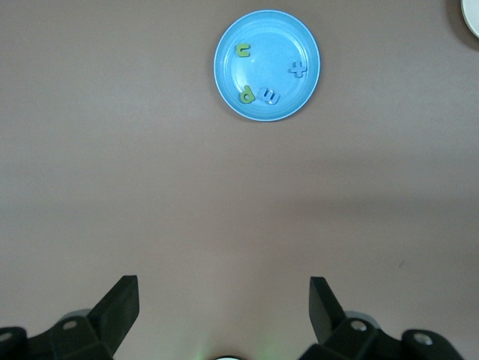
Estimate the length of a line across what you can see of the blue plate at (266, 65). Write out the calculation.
True size: about 19.8 cm
Opposite edges: (214, 65), (319, 65)
Apparent size = 319 - 214 = 105 px
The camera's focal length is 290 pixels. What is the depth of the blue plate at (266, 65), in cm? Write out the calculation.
Distance = focal length * true size / apparent size = 290 * 19.8 / 105 = 54.7 cm
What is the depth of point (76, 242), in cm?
65.8
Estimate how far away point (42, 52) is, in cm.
58.1
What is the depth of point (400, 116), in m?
0.57
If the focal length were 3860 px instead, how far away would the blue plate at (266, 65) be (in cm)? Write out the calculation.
Distance = focal length * true size / apparent size = 3860 * 19.8 / 105 = 727.9 cm
